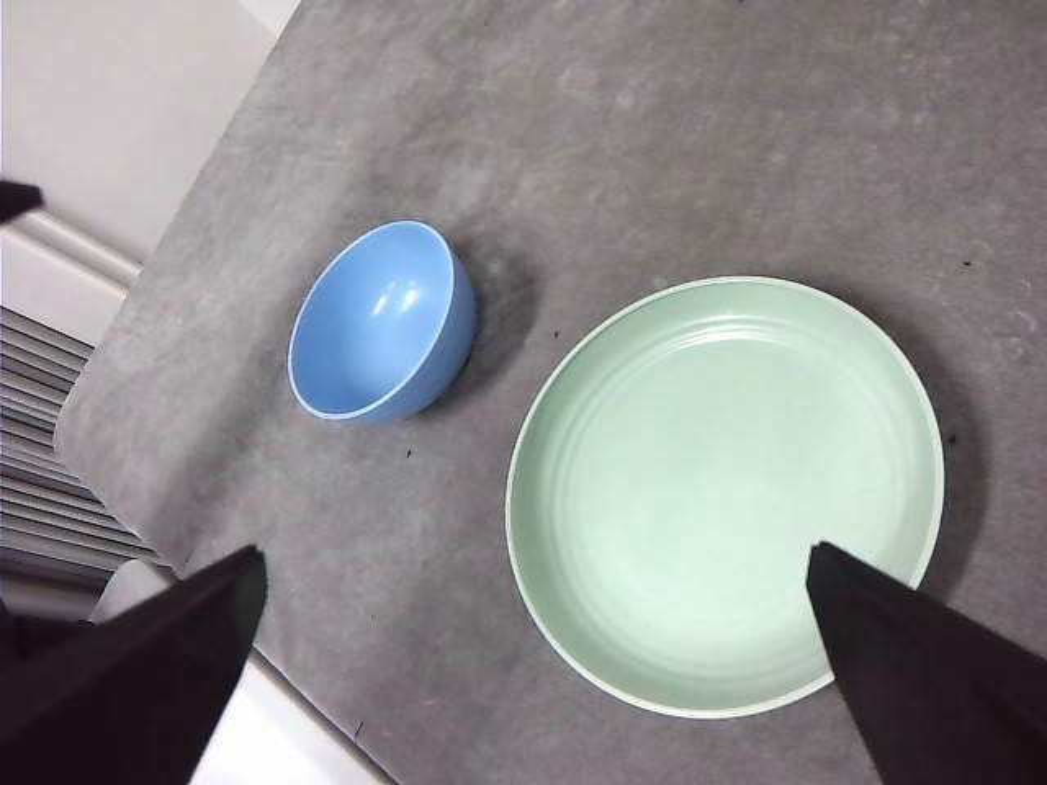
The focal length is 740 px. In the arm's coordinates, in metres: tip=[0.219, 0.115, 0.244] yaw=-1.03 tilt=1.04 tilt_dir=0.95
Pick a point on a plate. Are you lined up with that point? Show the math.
Plate: pixel (723, 493)
Going straight down, the gripper lands at: (863, 722)
Error right in the picture ≈ -0.038 m
Error up in the picture ≈ 0.098 m
Picture right, in the arm's axes = (cos(yaw), sin(yaw)) = (cos(-1.03), sin(-1.03)) = (0.515, -0.857)
Picture up, in the arm's axes = (-sin(yaw), cos(yaw)) = (0.857, 0.515)
Move = error right × picture right + error up × picture up = -0.038 × (0.515, -0.857) + 0.098 × (0.857, 0.515) = (0.064, 0.083) m
New position = tip + move = (0.219, 0.115) + (0.064, 0.083) = (0.283, 0.198) m
Distance to move = √(0.064² + 0.083²) = 0.105 m
Lined up (within 0.02 m)? 0.105 ≥ 0.02, so no
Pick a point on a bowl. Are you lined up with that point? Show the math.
Bowl: pixel (380, 321)
Going straight down, the gripper lands at: (863, 722)
Error right in the picture ≈ -0.253 m
Error up in the picture ≈ 0.266 m
Picture right, in the arm's axes = (cos(yaw), sin(yaw)) = (cos(-1.03), sin(-1.03)) = (0.515, -0.857)
Picture up, in the arm's axes = (-sin(yaw), cos(yaw)) = (0.857, 0.515)
Move = error right × picture right + error up × picture up = -0.253 × (0.515, -0.857) + 0.266 × (0.857, 0.515) = (0.098, 0.354) m
New position = tip + move = (0.219, 0.115) + (0.098, 0.354) = (0.317, 0.469) m
Distance to move = √(0.098² + 0.354²) = 0.367 m
Lined up (within 0.02 m)? 0.367 ≥ 0.02, so no
